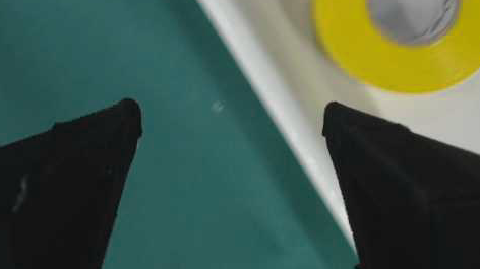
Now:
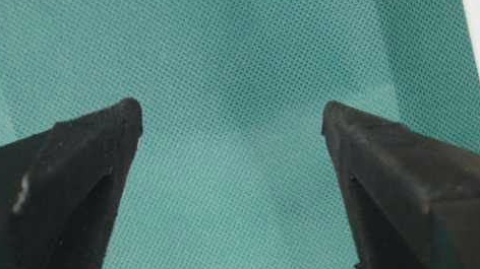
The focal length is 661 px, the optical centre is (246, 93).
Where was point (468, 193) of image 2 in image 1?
on the gripper
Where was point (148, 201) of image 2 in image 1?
out of view
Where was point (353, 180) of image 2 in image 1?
on the gripper
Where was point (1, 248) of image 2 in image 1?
on the gripper
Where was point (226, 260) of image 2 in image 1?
out of view
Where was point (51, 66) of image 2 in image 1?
out of view
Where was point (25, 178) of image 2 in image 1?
on the gripper
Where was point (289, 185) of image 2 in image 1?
out of view
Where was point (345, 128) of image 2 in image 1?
on the gripper
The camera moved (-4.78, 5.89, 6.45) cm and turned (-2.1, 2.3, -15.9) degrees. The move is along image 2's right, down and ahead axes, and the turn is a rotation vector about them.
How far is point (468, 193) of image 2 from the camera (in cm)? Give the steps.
Same point in image 1: it moves with the camera, so can't triangulate
Estimated depth: about 9.2 cm
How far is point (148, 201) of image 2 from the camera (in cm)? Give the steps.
Same point in image 1: out of view, so can't triangulate
Estimated depth: about 21.5 cm
